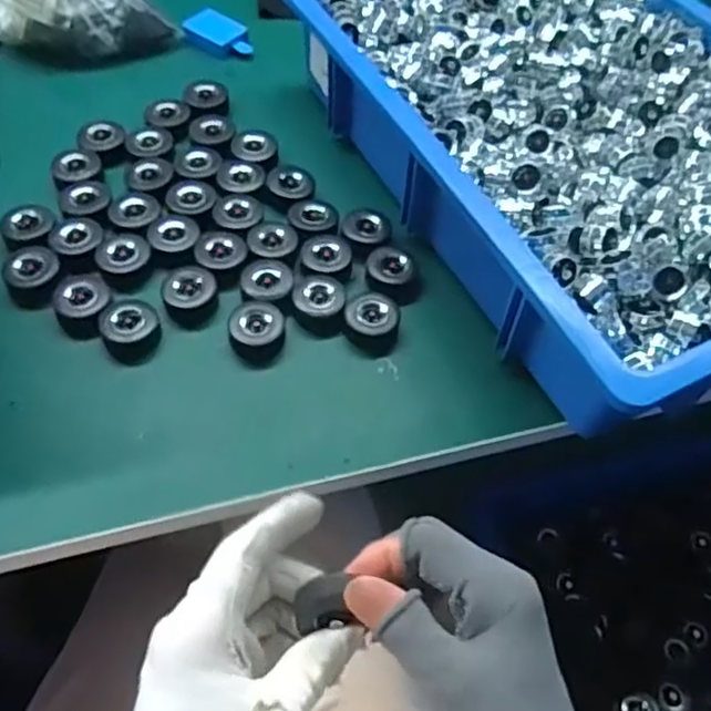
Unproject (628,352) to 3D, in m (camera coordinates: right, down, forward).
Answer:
(0.151, -0.002, 0.380)

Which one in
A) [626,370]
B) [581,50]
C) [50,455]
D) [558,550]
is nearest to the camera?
[626,370]

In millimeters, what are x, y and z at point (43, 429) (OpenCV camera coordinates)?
(-192, 45, 424)

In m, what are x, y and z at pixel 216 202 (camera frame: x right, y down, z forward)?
(-0.104, -0.115, 0.517)

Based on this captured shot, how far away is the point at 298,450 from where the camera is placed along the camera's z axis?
428mm

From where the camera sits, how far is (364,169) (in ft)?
1.862

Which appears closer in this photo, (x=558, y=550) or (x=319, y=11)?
(x=319, y=11)

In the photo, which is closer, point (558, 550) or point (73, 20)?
point (73, 20)

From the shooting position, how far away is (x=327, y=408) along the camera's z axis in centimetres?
44.6

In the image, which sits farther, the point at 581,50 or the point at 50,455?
the point at 581,50

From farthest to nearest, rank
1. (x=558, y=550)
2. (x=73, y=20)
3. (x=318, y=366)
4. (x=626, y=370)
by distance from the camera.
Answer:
(x=558, y=550) > (x=73, y=20) > (x=318, y=366) > (x=626, y=370)

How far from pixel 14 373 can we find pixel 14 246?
10.1cm

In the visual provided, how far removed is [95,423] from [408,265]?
9.27 inches

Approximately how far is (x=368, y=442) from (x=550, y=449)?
307 mm

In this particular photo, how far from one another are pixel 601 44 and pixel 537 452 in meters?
0.365

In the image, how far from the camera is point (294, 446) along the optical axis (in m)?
0.430

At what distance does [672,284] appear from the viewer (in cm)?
41.0

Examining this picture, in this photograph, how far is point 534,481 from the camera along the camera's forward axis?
672 mm

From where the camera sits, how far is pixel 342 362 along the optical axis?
0.463m

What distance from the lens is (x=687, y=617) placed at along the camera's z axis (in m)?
0.637

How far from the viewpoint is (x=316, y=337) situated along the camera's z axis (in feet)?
1.546

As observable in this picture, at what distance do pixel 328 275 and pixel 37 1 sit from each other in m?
0.352

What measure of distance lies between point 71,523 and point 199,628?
134 millimetres
